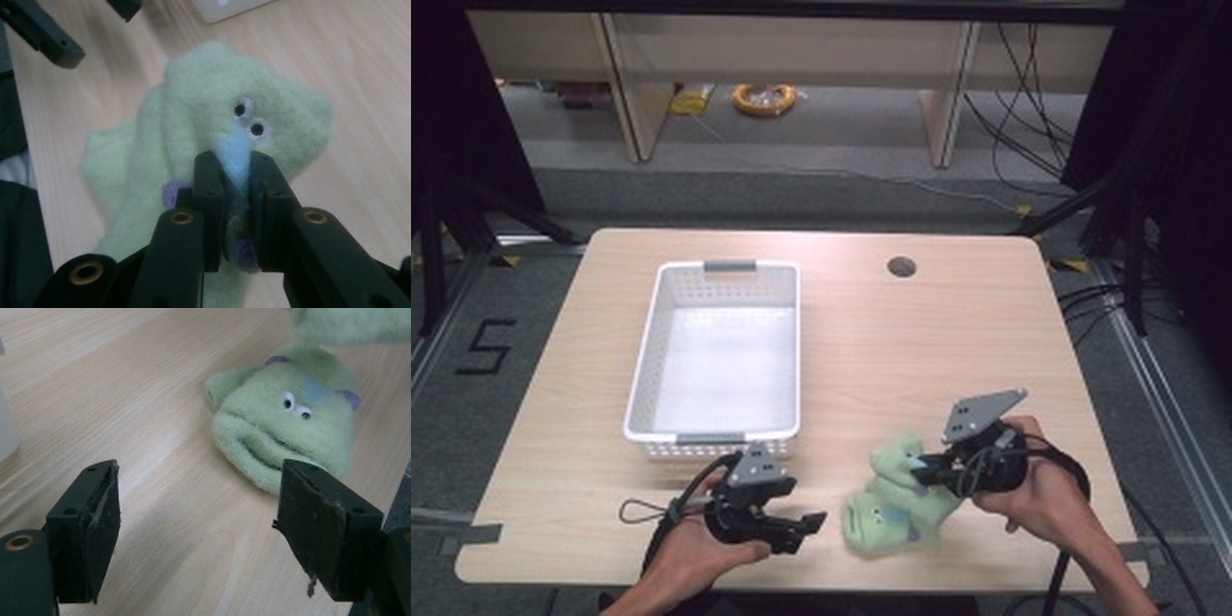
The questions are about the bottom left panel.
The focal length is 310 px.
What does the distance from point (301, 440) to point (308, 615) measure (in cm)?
7.9

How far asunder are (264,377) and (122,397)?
0.257 feet

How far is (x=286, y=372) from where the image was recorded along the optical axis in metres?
0.17

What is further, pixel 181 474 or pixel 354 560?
pixel 181 474

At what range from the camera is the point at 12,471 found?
130mm

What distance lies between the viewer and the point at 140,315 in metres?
0.21

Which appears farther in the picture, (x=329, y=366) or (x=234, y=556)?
(x=329, y=366)

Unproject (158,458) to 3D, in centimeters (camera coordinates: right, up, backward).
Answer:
(-2.4, 0.2, -15.5)

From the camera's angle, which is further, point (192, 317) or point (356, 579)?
point (192, 317)

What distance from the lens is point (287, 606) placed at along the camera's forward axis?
0.450ft

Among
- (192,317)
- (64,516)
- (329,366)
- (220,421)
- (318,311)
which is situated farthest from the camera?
(192,317)

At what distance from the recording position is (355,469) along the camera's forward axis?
190mm

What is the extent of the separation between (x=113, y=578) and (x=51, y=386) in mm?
106

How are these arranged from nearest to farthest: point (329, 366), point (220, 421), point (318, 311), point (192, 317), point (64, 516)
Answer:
point (64, 516) < point (318, 311) < point (220, 421) < point (329, 366) < point (192, 317)

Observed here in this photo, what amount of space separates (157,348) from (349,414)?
121 mm

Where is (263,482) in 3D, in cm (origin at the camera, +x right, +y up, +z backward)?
(2.8, -1.0, -15.5)

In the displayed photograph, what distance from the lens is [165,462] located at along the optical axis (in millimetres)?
155

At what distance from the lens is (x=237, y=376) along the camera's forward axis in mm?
180

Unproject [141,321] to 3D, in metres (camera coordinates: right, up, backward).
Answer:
(-0.044, 0.096, -0.205)

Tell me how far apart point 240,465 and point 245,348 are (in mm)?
106

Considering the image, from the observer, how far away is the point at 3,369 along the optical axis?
155 mm

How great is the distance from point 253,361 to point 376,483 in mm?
109

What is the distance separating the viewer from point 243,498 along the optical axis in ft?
0.52
